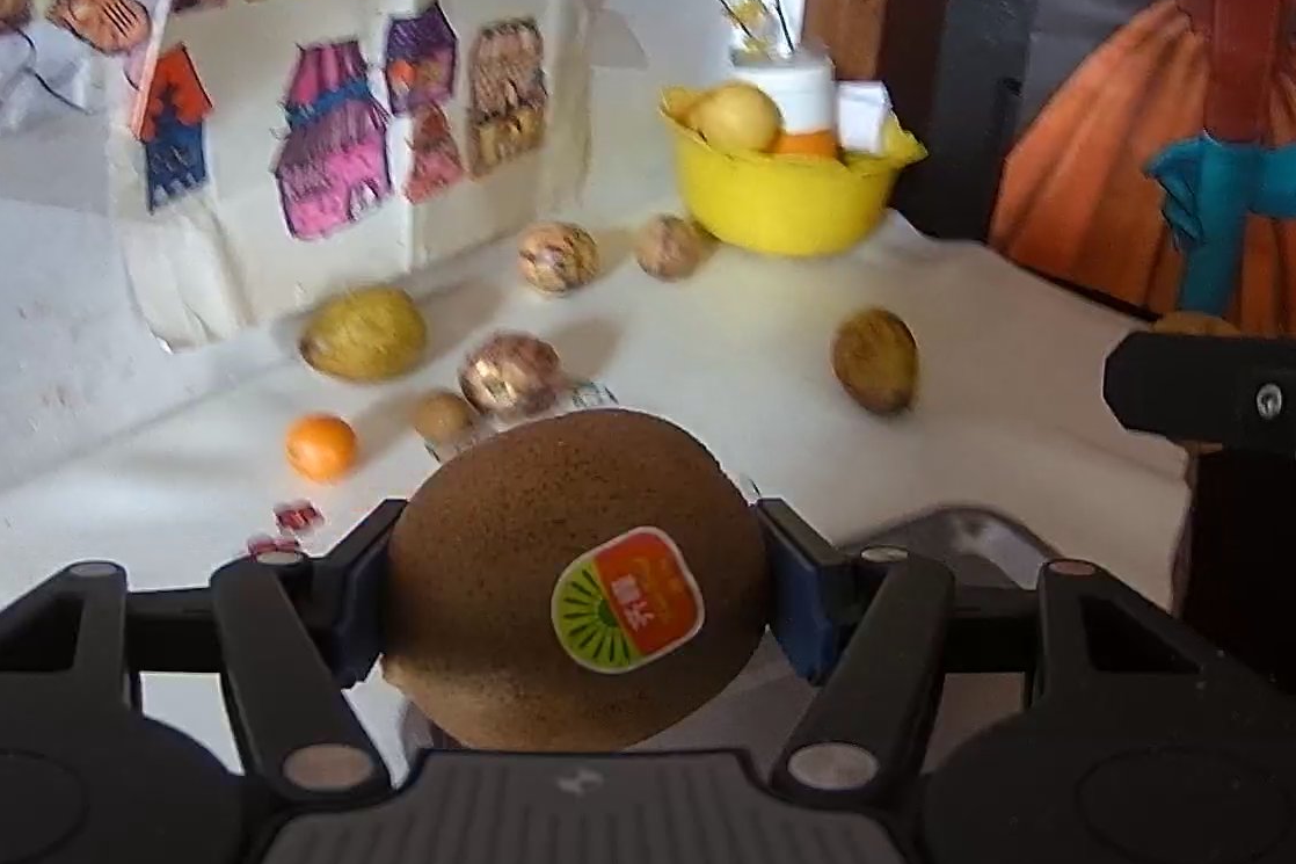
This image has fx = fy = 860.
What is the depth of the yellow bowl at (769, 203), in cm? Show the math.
Physical size: about 16.9 cm
Edges: (676, 164), (890, 194)
Size in pixels = sqrt((890 - 676)^2 + (194 - 164)^2) = 216 px
Distance = focal length * physical size / size in pixels = 860 * 16.9 / 216 = 67.3 cm
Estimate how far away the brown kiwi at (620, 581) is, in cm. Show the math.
Physical size: about 5.3 cm
Edges: (388, 581), (766, 581)
Size in pixels = 766 - 388 = 378 px
Distance = focal length * physical size / size in pixels = 860 * 5.3 / 378 = 12.1 cm
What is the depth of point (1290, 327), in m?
0.73
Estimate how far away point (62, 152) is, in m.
0.35
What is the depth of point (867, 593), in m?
0.10
